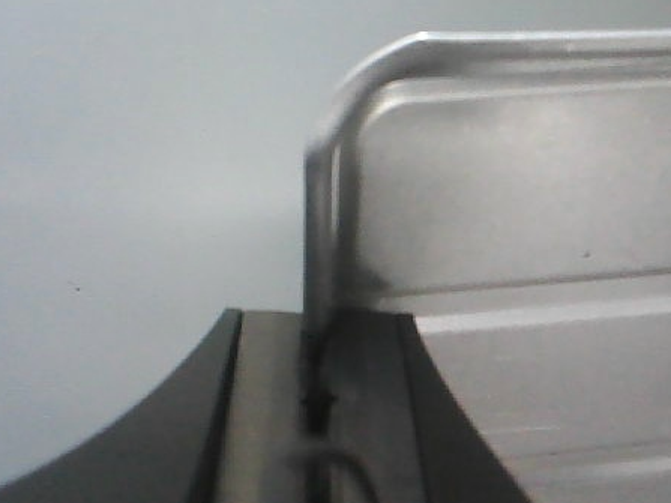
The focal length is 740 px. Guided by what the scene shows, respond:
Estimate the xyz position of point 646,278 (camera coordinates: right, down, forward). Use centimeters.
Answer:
(6.4, 0.5, 15.8)

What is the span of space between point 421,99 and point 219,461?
67mm

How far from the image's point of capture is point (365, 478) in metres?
0.08

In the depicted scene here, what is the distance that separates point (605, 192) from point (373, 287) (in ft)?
0.16

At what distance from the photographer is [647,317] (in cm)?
16.2

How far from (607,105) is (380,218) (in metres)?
0.05

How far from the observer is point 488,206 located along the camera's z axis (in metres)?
0.14

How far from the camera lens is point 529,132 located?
134mm

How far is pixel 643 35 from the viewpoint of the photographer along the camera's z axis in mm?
133

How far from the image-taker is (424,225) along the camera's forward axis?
135 mm

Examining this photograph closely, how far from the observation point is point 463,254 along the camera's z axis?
14.1 centimetres

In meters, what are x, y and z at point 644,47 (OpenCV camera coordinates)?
(0.055, -0.036, 0.132)

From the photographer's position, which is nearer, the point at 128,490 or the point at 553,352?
the point at 128,490

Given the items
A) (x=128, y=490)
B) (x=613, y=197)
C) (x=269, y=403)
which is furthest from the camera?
(x=613, y=197)

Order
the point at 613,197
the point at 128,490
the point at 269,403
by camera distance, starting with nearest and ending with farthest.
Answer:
the point at 128,490
the point at 269,403
the point at 613,197

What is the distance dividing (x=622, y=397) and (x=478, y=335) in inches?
1.69

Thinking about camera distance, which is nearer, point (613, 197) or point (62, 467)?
point (62, 467)

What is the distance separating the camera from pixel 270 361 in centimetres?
11.3

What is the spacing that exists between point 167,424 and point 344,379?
0.03m

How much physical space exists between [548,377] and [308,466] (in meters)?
0.09

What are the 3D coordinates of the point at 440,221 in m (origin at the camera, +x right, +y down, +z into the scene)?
(0.019, -0.006, 0.135)

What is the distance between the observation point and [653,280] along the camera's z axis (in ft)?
0.52

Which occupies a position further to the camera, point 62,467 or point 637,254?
point 637,254
